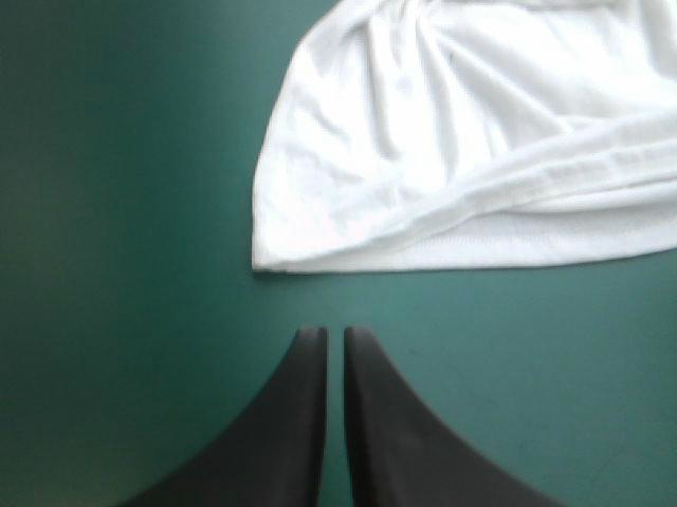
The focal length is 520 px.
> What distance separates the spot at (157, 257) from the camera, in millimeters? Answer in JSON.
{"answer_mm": 298}
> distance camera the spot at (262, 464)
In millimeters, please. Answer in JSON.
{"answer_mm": 67}
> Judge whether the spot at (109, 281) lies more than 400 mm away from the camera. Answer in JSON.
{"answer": false}
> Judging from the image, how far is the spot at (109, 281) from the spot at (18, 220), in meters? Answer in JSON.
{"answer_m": 0.067}
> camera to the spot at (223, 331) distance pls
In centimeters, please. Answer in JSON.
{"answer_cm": 28.4}
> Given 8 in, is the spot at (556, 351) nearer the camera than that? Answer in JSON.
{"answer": false}
